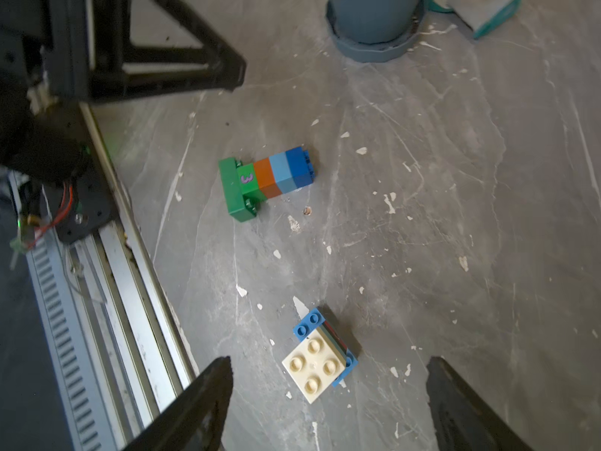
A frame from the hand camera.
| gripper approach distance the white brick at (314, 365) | 5.2 cm |
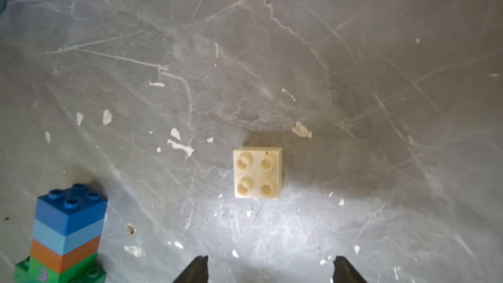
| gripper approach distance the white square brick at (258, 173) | 4.9 cm |
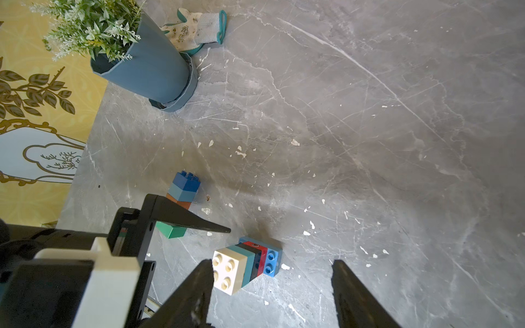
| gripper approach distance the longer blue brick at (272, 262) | 10.7 cm |
